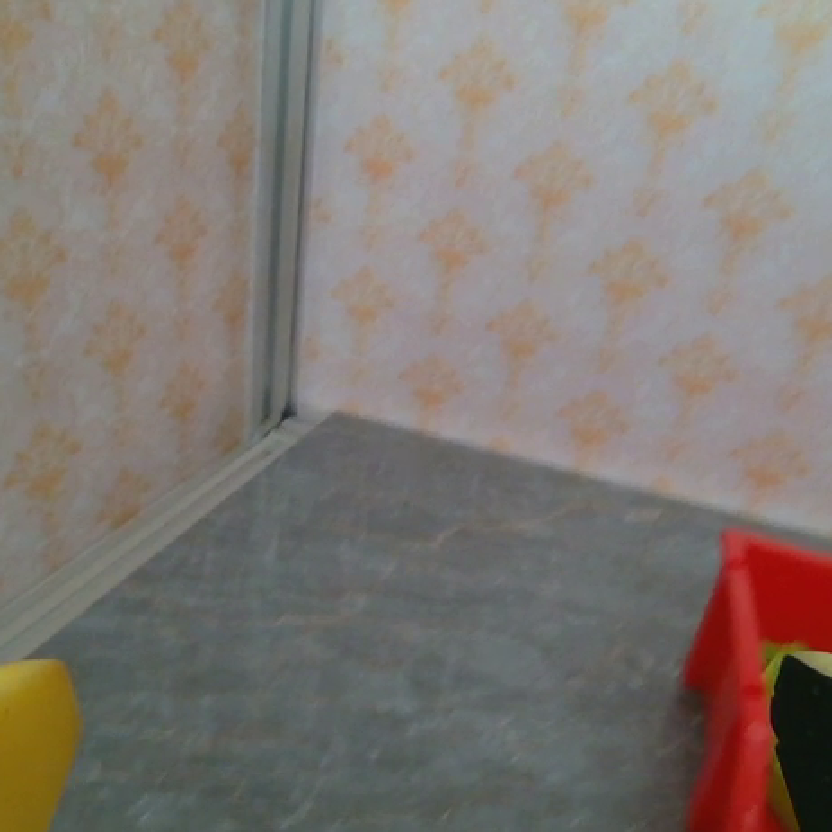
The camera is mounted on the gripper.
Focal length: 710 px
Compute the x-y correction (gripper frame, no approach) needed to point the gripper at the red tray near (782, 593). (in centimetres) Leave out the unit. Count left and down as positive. -18.2, 15.5
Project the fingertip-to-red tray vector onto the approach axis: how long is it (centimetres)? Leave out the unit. 21.7
